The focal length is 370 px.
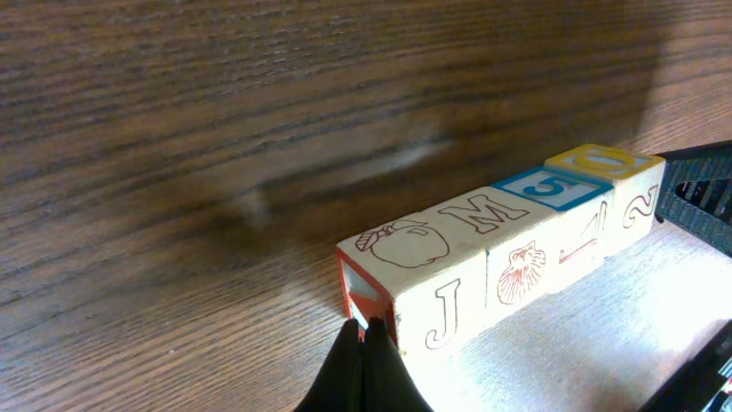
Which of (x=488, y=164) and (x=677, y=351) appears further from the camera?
(x=677, y=351)

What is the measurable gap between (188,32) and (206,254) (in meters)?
0.050

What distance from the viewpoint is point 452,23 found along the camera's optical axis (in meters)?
0.107

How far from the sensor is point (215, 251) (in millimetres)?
92

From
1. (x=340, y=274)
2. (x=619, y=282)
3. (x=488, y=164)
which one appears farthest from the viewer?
(x=619, y=282)

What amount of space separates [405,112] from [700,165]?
0.117 meters

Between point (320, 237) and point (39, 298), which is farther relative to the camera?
point (320, 237)

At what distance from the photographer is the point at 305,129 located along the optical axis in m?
0.094

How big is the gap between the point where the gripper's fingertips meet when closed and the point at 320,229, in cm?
3.1

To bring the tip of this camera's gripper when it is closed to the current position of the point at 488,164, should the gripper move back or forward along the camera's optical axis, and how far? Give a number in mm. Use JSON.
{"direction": "forward", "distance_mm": 38}

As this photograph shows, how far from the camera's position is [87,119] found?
7.1 centimetres

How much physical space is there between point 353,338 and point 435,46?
8.2cm

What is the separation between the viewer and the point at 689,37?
7.10 inches

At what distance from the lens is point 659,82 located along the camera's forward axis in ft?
0.587

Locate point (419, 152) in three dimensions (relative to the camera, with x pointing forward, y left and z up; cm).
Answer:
(11.5, -1.6, 1.7)

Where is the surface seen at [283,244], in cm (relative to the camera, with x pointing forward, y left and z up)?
(10.1, 2.3, -1.0)

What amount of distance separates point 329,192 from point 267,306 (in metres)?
0.036

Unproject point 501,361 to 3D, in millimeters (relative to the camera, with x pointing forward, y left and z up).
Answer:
(182, -66, -76)

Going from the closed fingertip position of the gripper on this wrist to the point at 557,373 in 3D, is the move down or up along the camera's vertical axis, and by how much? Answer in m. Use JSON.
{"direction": "down", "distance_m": 0.068}

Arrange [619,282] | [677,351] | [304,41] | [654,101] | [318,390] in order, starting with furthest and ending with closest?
[677,351] > [619,282] > [654,101] > [304,41] > [318,390]

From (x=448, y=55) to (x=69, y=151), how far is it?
3.80 inches

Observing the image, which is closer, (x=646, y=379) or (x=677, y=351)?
(x=646, y=379)

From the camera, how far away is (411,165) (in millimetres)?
115

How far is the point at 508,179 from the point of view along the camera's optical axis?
136 mm

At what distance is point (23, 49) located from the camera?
0.064m

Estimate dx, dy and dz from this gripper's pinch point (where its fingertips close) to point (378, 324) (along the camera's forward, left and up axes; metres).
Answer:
(-0.009, -0.003, 0.006)

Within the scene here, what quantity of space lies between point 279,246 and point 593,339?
9.02 inches
